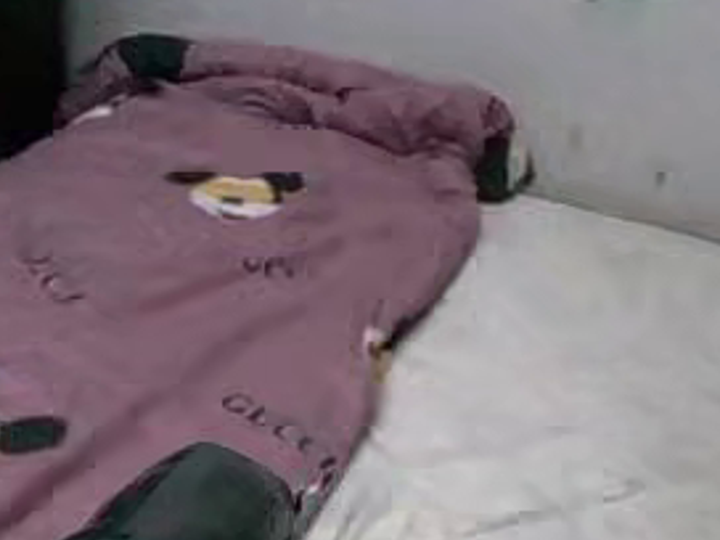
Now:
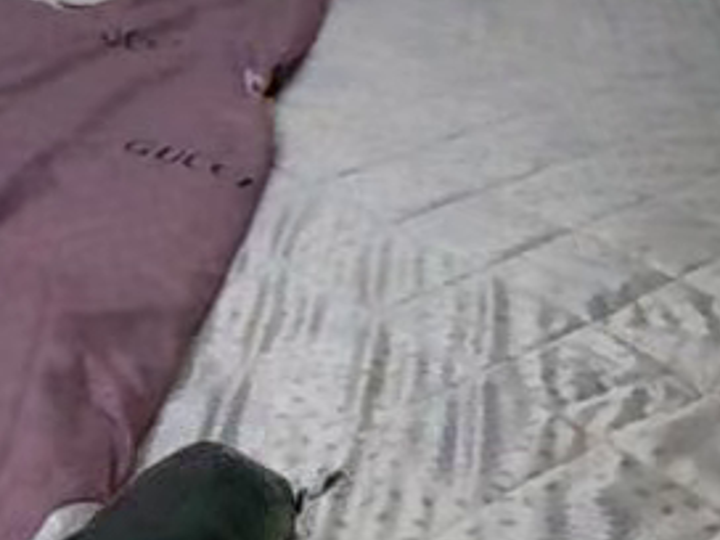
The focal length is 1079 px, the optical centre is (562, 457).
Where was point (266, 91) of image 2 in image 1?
[383, 346]
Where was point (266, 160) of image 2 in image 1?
[359, 430]
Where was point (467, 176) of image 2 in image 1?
[554, 487]
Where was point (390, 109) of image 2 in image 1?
[500, 386]
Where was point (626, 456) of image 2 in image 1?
out of view
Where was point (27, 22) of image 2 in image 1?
[181, 229]
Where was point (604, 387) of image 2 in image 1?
out of view
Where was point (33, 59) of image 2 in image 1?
[171, 274]
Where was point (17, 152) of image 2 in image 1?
[119, 387]
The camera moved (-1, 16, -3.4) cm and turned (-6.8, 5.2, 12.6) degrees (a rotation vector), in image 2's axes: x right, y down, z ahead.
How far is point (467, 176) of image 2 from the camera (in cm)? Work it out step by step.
In image 1: (554, 487)
Lens distortion: small
Without the rotation = (554, 487) rotated by (6.8, -5.2, -12.6) degrees = (449, 371)
Parallax in y = 371 - 176 = 195 px
Pixels from centre = 371 - 457 = -86 px
Depth = (focal length · move down - pixels from centre · move ahead) / parallax = (1079 · 16 - (-86) · (-3.4)) / 195 = (17264 - 292.4) / 195 = 16971.6 / 195 = 87.0 cm
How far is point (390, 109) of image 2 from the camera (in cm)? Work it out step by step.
In image 1: (500, 386)
Lens distortion: small
Without the rotation = (500, 386) rotated by (6.8, -5.2, -12.6) degrees = (371, 282)
Parallax in y = 282 - 109 = 173 px
Pixels from centre = 282 - 457 = -175 px
Depth = (focal length · move down - pixels from centre · move ahead) / parallax = (1079 · 16 - (-175) · (-3.4)) / 173 = (17264 - 595) / 173 = 16669 / 173 = 96.4 cm
